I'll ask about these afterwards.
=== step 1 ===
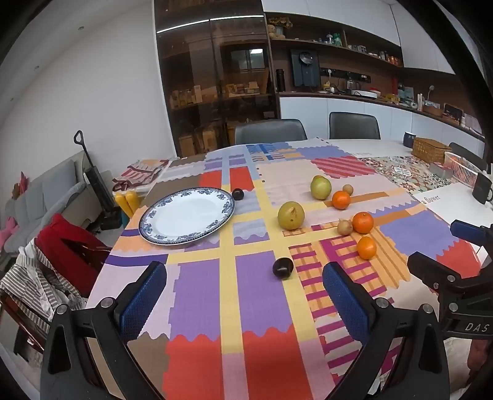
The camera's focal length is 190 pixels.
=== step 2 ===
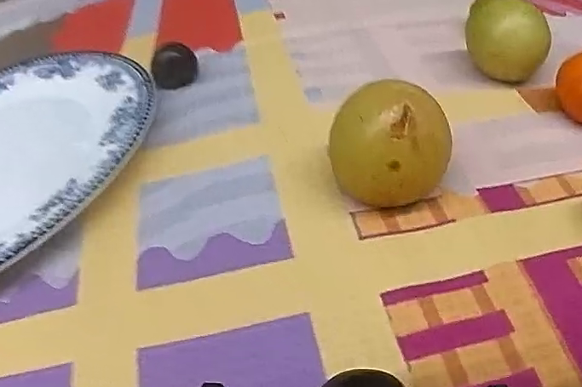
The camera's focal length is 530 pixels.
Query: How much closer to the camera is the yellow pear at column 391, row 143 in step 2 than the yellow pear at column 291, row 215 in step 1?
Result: 13 cm.
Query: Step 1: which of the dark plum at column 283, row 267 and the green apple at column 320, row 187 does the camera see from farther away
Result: The green apple.
